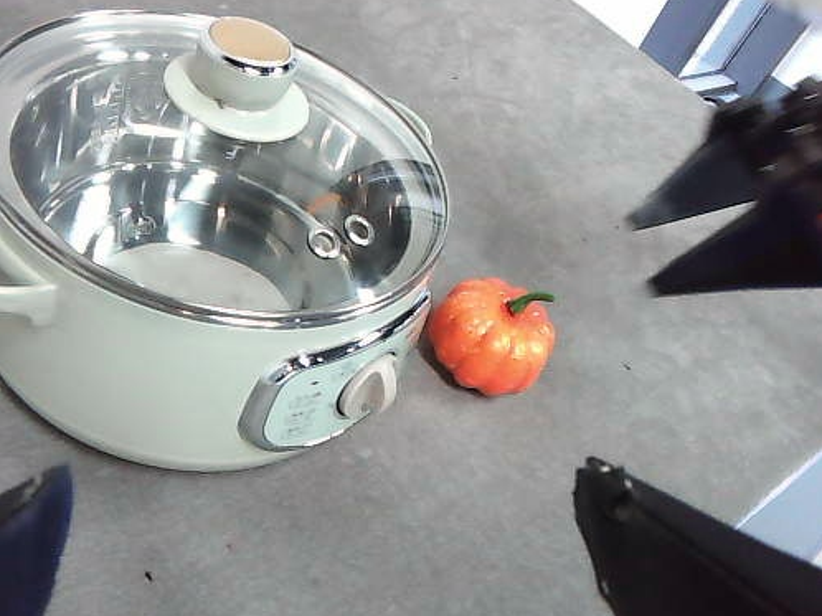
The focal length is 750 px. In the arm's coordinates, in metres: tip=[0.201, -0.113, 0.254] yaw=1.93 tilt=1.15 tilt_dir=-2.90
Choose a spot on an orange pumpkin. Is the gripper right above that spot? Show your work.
Orange pumpkin: at (489, 329)
Going straight down, the gripper lands: below the image
Offset right in the image ≈ 0.158 m
Offset up in the image ≈ 0.265 m
Image right, in the arm's axes = (cos(yaw), sin(yaw)) = (cos(1.93), sin(1.93)) = (-0.352, 0.936)
Image up, in the arm's axes = (-sin(yaw), cos(yaw)) = (-0.936, -0.352)
Move = offset right × image right + offset up × image up = 0.158 × (-0.352, 0.936) + 0.265 × (-0.936, -0.352) = (-0.304, 0.055) m
Target = tip + move = (0.201, -0.113) + (-0.304, 0.055) = (-0.103, -0.058) m
Distance to move = √((-0.304)² + 0.055²) = 0.309 m
Lined up (within 0.02 m)? 0.309 ≥ 0.02, so no
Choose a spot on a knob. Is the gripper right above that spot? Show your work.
Knob: at (368, 392)
Going straight down, the gripper lands: below the image
Offset right in the image ≈ 0.063 m
Offset up in the image ≈ 0.161 m
Image right, in the arm's axes = (cos(yaw), sin(yaw)) = (cos(1.93), sin(1.93)) = (-0.352, 0.936)
Image up, in the arm's axes = (-sin(yaw), cos(yaw)) = (-0.936, -0.352)
Move = offset right × image right + offset up × image up = 0.063 × (-0.352, 0.936) + 0.161 × (-0.936, -0.352) = (-0.173, 0.002) m
Target = tip + move = (0.201, -0.113) + (-0.173, 0.002) = (0.028, -0.111) m
Distance to move = √((-0.173)² + 0.002²) = 0.173 m
Lined up (within 0.02 m)? 0.173 ≥ 0.02, so no
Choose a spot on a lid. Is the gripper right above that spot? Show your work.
Lid: at (251, 210)
Going straight down, the gripper lands: below the image
Offset right in the image ≈ -0.002 m
Offset up in the image ≈ 0.331 m
Image right, in the arm's axes = (cos(yaw), sin(yaw)) = (cos(1.93), sin(1.93)) = (-0.352, 0.936)
Image up, in the arm's axes = (-sin(yaw), cos(yaw)) = (-0.936, -0.352)
Move = offset right × image right + offset up × image up = -0.002 × (-0.352, 0.936) + 0.331 × (-0.936, -0.352) = (-0.309, -0.118) m
Target = tip + move = (0.201, -0.113) + (-0.309, -0.118) = (-0.108, -0.231) m
Distance to move = √((-0.309)² + (-0.118)²) = 0.331 m
Lined up (within 0.02 m)? 0.331 ≥ 0.02, so no
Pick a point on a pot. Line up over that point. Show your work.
Pot: at (203, 218)
Going straight down, the gripper lands: below the image
Offset right in the image ≈ -0.032 m
Offset up in the image ≈ 0.331 m
Image right, in the arm's axes = (cos(yaw), sin(yaw)) = (cos(1.93), sin(1.93)) = (-0.352, 0.936)
Image up, in the arm's axes = (-sin(yaw), cos(yaw)) = (-0.936, -0.352)
Move = offset right × image right + offset up × image up = -0.032 × (-0.352, 0.936) + 0.331 × (-0.936, -0.352) = (-0.299, -0.146) m
Target = tip + move = (0.201, -0.113) + (-0.299, -0.146) = (-0.098, -0.259) m
Distance to move = √((-0.299)² + (-0.146)²) = 0.333 m
Lined up before the move (within 0.02 m)? 0.333 ≥ 0.02, so no
